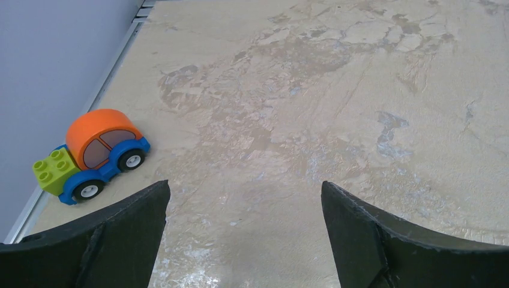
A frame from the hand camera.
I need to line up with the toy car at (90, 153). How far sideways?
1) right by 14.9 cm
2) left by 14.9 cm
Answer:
2
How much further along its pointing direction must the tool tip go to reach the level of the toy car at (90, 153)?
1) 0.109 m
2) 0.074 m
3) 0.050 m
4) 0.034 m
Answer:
2
